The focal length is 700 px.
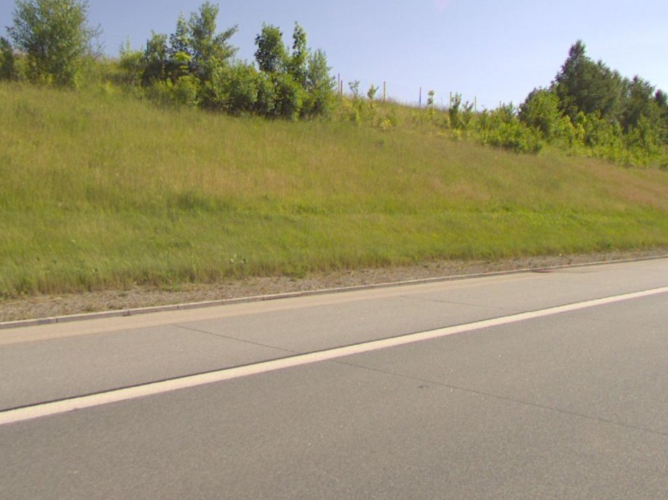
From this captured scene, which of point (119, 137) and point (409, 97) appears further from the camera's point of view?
point (409, 97)

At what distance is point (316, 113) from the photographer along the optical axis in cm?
3069

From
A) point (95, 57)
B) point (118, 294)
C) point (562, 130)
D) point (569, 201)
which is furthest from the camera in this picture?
point (562, 130)

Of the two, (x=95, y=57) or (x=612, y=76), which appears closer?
(x=95, y=57)

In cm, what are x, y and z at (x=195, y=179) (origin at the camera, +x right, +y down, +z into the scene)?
(-343, -168, 1702)

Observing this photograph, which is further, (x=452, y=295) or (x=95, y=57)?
(x=95, y=57)

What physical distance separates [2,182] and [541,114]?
44.3 metres

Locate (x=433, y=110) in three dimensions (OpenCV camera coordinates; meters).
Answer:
(5.63, -7.80, 41.74)

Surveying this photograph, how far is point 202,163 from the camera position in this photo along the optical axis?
18.8m

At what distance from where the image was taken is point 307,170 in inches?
875

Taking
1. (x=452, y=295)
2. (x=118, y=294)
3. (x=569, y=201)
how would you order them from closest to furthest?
(x=118, y=294), (x=452, y=295), (x=569, y=201)

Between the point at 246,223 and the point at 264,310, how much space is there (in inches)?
231

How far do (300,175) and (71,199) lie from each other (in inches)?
343

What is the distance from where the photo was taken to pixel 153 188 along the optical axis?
51.6 feet

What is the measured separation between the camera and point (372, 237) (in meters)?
18.6

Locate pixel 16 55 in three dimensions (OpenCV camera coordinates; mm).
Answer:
(-9994, -5928, 20745)

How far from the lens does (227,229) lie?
15555 millimetres

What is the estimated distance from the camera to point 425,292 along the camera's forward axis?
42.8 ft

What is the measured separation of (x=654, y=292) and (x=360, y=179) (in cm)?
1101

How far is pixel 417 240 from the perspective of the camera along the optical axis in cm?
1973

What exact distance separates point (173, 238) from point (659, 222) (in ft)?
92.1

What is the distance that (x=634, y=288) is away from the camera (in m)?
14.6

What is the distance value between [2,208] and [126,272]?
2.92 m
